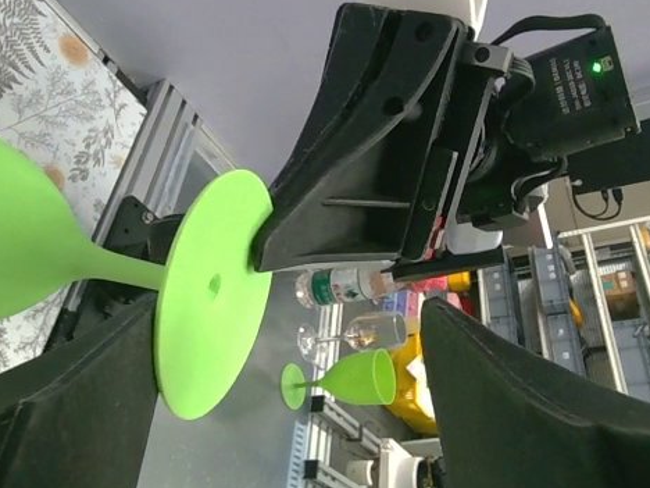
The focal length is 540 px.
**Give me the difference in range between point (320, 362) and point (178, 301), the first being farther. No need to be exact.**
0.87 metres

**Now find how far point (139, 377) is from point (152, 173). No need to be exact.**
0.64 metres

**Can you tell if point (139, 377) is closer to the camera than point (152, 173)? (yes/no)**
yes

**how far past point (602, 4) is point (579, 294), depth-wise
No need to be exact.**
3.47 metres

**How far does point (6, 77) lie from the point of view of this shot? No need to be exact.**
0.55 metres

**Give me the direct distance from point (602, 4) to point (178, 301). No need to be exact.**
0.68 metres

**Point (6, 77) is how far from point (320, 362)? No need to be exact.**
0.69 metres

